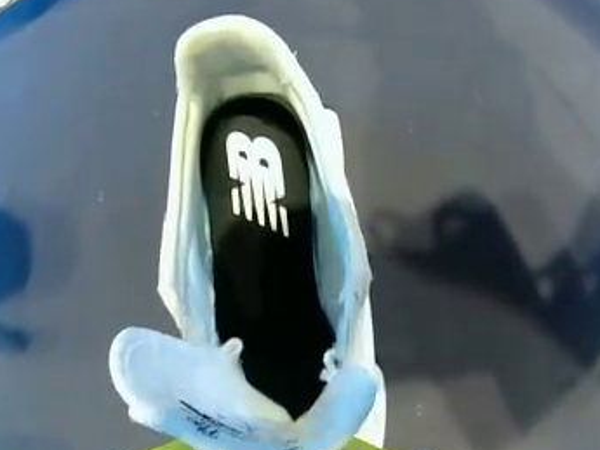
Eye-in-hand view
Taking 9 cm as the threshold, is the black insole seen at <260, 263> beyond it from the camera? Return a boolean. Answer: True
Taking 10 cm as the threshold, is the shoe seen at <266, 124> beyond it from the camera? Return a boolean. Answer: True
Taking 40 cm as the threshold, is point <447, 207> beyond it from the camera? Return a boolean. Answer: False
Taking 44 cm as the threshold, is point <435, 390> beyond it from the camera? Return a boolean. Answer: False
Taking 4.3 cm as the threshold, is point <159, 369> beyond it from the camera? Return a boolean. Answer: True
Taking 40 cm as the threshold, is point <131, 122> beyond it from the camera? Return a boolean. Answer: False
